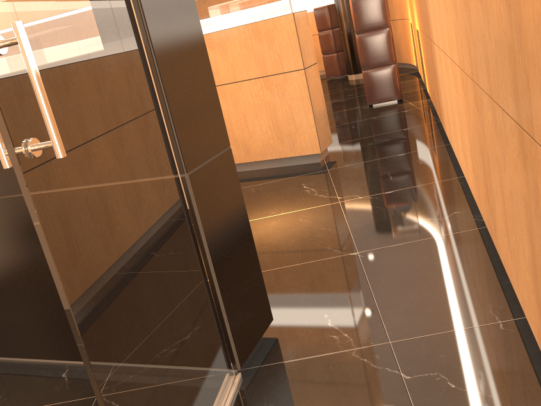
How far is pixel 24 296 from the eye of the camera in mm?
2775

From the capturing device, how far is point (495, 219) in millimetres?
2712

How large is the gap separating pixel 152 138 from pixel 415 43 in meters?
8.09

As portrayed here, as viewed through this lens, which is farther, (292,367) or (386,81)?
(386,81)

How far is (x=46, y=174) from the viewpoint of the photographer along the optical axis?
1.38 meters

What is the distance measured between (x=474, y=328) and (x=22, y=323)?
2.16 m

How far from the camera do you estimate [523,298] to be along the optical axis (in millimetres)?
2243

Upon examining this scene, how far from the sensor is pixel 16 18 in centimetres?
135

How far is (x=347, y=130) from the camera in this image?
681 cm

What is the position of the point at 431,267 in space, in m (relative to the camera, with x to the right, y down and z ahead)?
(0.86, 0.34, 3.04)

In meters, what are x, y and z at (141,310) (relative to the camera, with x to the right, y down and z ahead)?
(-0.40, 0.33, 1.74)

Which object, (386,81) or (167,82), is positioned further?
(386,81)

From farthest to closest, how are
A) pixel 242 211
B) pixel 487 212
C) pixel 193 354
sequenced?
pixel 487 212 → pixel 242 211 → pixel 193 354

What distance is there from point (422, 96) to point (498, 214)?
559 cm

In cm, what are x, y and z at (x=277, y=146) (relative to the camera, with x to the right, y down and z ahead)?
(7, -57, 571)

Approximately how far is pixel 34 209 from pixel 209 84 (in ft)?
3.99

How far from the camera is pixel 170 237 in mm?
2014

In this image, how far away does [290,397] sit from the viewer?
227cm

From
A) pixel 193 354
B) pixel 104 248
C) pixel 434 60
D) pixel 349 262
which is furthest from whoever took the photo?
pixel 434 60

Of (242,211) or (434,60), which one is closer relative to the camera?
(242,211)

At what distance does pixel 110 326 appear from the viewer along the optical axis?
1.56 m

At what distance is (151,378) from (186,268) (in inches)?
18.7

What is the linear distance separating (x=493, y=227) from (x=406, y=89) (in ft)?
20.5
